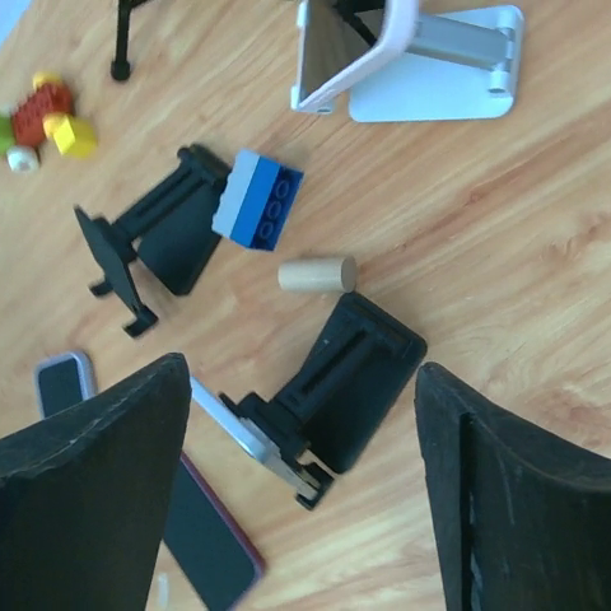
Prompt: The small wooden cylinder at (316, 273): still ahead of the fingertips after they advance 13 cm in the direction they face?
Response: Yes

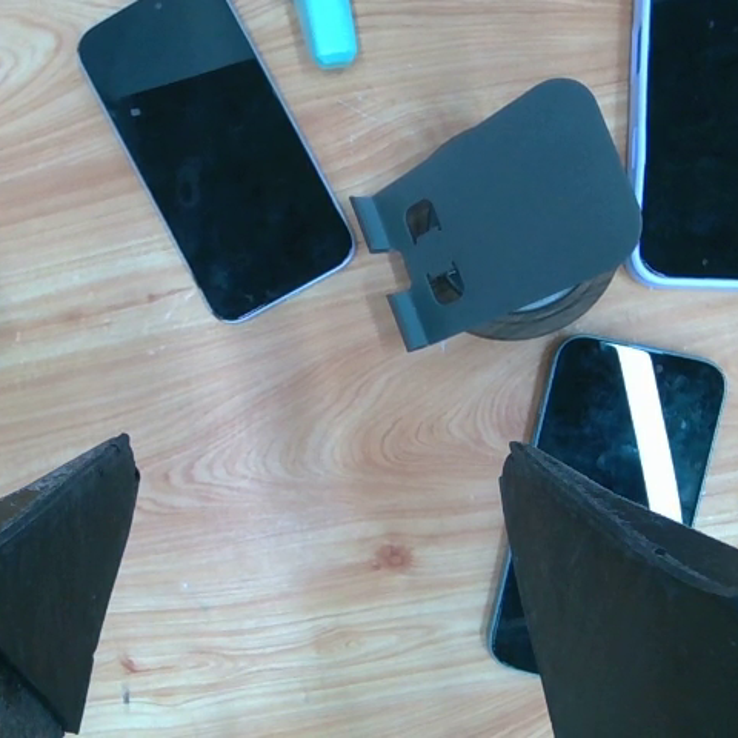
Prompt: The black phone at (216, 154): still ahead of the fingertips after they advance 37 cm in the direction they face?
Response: No

